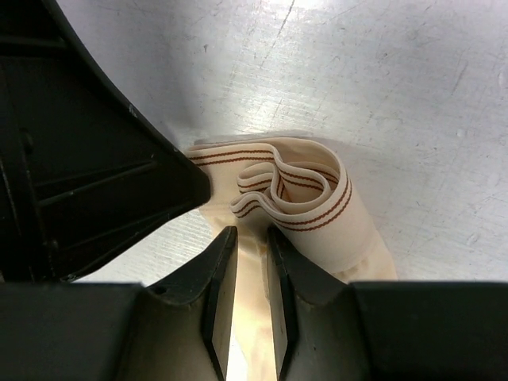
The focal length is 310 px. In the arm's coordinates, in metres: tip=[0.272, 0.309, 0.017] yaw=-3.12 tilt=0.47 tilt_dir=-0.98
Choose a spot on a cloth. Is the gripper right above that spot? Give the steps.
Cloth: pixel (288, 182)
Where the gripper would land: (247, 226)
Error right in the picture ~ 0.019 m
Error up in the picture ~ 0.027 m
Picture right, in the arm's axes = (cos(yaw), sin(yaw)) = (cos(-3.12), sin(-3.12)) = (-1.000, -0.022)
Picture up, in the arm's axes = (-sin(yaw), cos(yaw)) = (0.022, -1.000)
Move = error right * picture right + error up * picture up = 0.019 * (-1.000, -0.022) + 0.027 * (0.022, -1.000) = (-0.018, -0.027) m
New position = tip + move = (0.272, 0.309) + (-0.018, -0.027) = (0.254, 0.282) m
Length of the move = sqrt((-0.018)**2 + (-0.027)**2) = 0.032 m
Lined up (within 0.02 m)? 0.032 >= 0.02, so no
